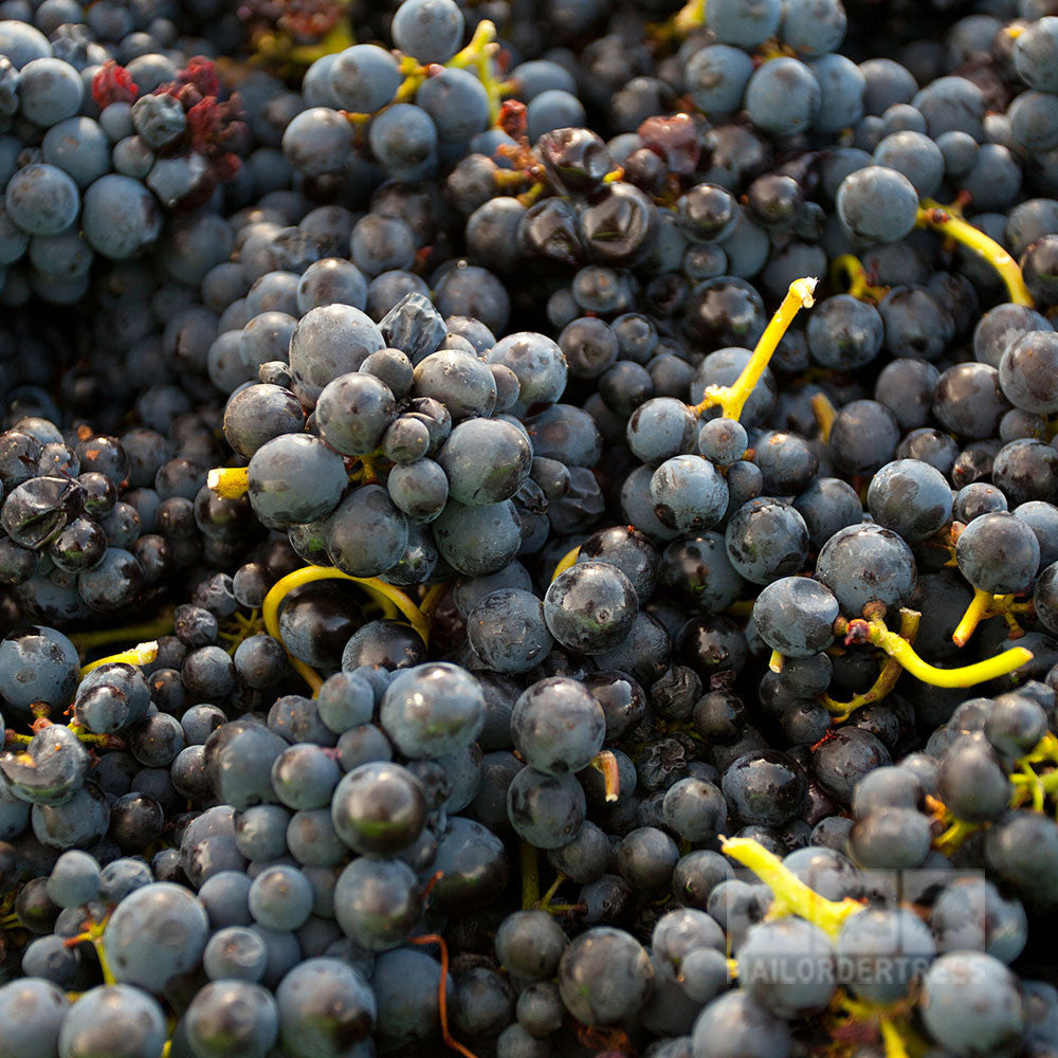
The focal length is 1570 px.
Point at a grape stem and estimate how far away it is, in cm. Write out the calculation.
Pixel: (920, 666)
Edges: (834, 630), (1007, 674)
Size in the image = sqrt((1007 - 834)^2 + (674 - 630)^2) = 179 px
Physical size ≈ 2.6 cm
Depth = focal length * physical size / size in the image = 1570 * 2.6 / 179 = 22.8 cm
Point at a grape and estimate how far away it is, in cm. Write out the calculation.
Pixel: (156, 935)
Edges: (120, 981), (189, 893)
Size in the image = sqrt((189 - 120)^2 + (981 - 893)^2) = 112 px
Physical size ≈ 1.5 cm
Depth = focal length * physical size / size in the image = 1570 * 1.5 / 112 = 21.0 cm
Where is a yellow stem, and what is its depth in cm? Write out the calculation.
Pixel: (335, 575)
Edges: (261, 613), (414, 604)
Size in the image = sqrt((414 - 261)^2 + (613 - 604)^2) = 153 px
Physical size ≈ 2.4 cm
Depth = focal length * physical size / size in the image = 1570 * 2.4 / 153 = 24.6 cm
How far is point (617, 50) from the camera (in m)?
0.32
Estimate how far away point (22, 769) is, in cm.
22.4
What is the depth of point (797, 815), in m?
0.24
